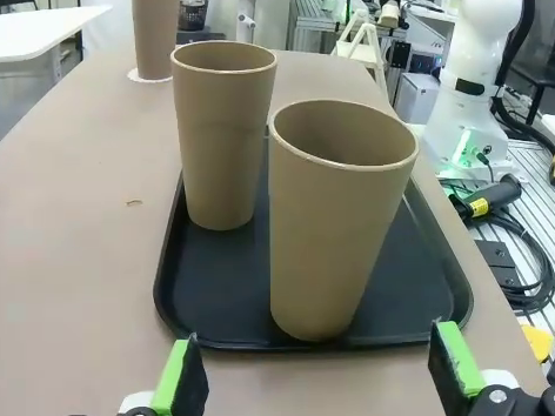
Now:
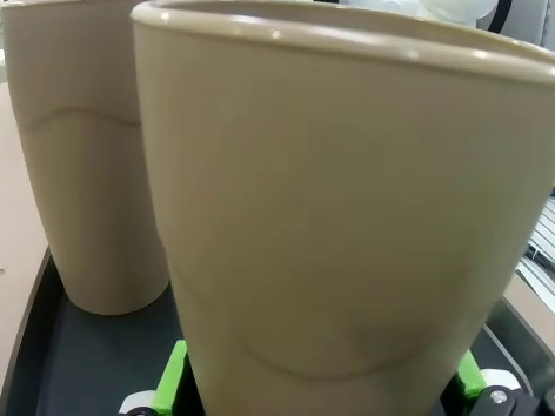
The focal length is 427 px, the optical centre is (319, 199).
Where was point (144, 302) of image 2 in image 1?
[237, 226]
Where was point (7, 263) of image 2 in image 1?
[143, 197]
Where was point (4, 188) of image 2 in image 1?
[127, 145]
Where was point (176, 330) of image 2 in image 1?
[254, 243]
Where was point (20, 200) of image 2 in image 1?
[142, 155]
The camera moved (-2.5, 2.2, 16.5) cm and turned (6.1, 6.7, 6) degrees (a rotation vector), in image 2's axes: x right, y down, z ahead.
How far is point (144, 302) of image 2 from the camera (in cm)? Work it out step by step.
Same point in image 1: (237, 226)
Lens distortion: too large to triangulate
Estimated depth: about 19.3 cm
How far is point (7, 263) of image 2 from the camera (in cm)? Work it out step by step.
Same point in image 1: (143, 197)
Lens distortion: too large to triangulate
Estimated depth: about 22.2 cm
